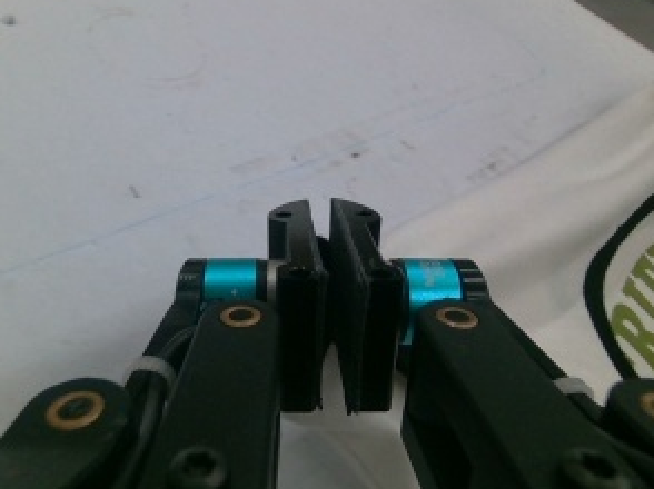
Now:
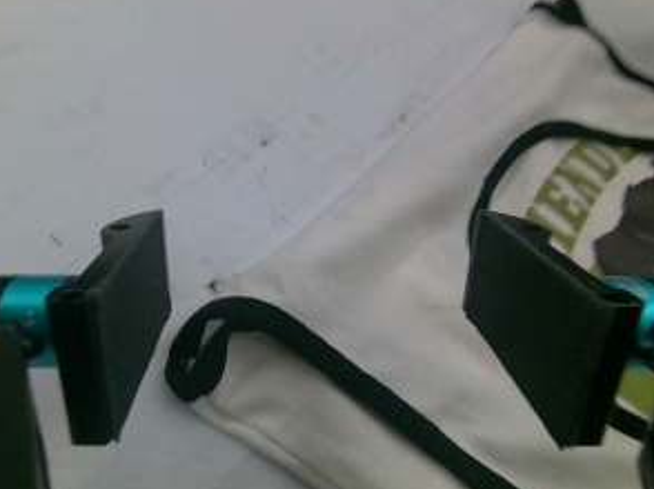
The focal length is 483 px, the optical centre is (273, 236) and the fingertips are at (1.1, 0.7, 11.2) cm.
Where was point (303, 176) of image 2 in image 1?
[392, 195]
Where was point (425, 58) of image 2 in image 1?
[515, 120]
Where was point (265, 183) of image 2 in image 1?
[354, 192]
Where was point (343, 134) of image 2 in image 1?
[433, 167]
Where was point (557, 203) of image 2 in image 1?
[653, 282]
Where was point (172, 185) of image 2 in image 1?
[260, 170]
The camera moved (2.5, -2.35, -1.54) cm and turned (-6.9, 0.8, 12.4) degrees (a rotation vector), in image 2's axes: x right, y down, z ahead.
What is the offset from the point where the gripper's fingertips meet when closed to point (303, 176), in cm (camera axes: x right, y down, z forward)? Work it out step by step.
In image 1: (392, 195)
Lens distortion: small
Without the rotation = (392, 195) rotated by (6.9, -0.8, -12.4) degrees = (369, 112)
Parallax in x = 369 − 303 = 66 px
Pixels from centre = 369 − 273 = 96 px
Depth = (focal length × move right − pixels from centre × move ahead) / parallax = (483 × 2.5 − 96 × (-1.54)) / 66 = (1207.5 − (-147.84)) / 66 = 1355.34 / 66 = 20.5 cm
Right of the camera = (x − centre x) × depth / focal length = (303 − 273) × 20.5 / 483 = 1.3 cm
Down from the camera = (y − centre y) × depth / focal length = (176 − 236) × 20.5 / 483 = -2.5 cm
Offset = (right, down, depth) − fingertips = (1.3, -2.5, 20.5) − (1.1, 0.7, 11.2) = (0.2, -3.2, 9.3) cm
Between the fingers? no
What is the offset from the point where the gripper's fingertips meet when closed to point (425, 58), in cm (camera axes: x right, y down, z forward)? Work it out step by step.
In image 1: (515, 120)
Lens distortion: small
Without the rotation = (515, 120) rotated by (6.9, -0.8, -12.4) degrees = (479, 6)
Parallax in x = 479 − 425 = 54 px
Pixels from centre = 479 − 273 = 206 px
Depth = (focal length × move right − pixels from centre × move ahead) / parallax = (483 × 2.5 − 206 × (-1.54)) / 54 = (1207.5 − (-317.24)) / 54 = 1524.74 / 54 = 28.2 cm
Right of the camera = (x − centre x) × depth / focal length = (425 − 273) × 28.2 / 483 = 8.9 cm
Down from the camera = (y − centre y) × depth / focal length = (58 − 236) × 28.2 / 483 = -10.4 cm
Offset = (right, down, depth) − fingertips = (8.9, -10.4, 28.2) − (1.1, 0.7, 11.2) = (7.8, -11.1, 17.0) cm
Between the fingers? no
